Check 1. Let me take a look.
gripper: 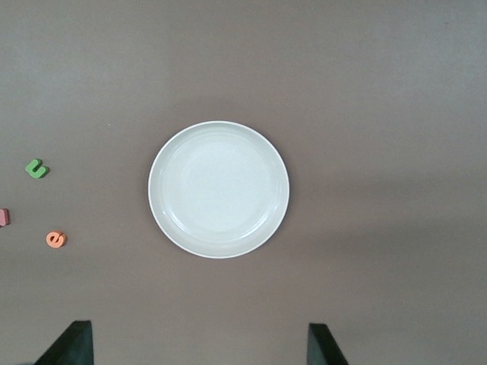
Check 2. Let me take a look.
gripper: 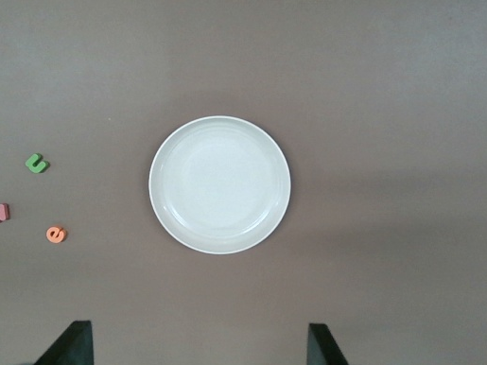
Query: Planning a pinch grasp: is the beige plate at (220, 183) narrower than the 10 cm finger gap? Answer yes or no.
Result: no
